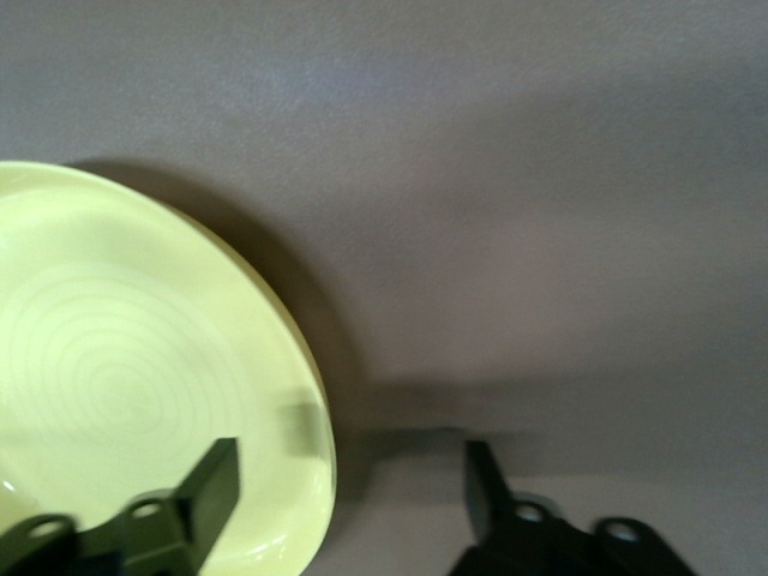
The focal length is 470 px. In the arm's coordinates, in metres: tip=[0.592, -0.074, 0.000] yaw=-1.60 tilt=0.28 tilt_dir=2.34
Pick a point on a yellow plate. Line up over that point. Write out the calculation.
Yellow plate: pixel (148, 347)
Spot straight below the gripper: (358, 453)
Error right in the image ~ -0.074 m
Error up in the image ~ 0.038 m
Image right, in the arm's axes = (cos(yaw), sin(yaw)) = (cos(-1.60), sin(-1.60)) = (-0.029, -1.000)
Image up, in the arm's axes = (-sin(yaw), cos(yaw)) = (1.000, -0.029)
Move = error right * image right + error up * image up = -0.074 * (-0.029, -1.000) + 0.038 * (1.000, -0.029) = (0.040, 0.073) m
Goal = tip + move = (0.592, -0.074) + (0.040, 0.073) = (0.632, -0.001) m
Distance to move = sqrt(0.040**2 + 0.073**2) = 0.083 m
Already lined up (within 0.02 m)? 0.083 >= 0.02, so no
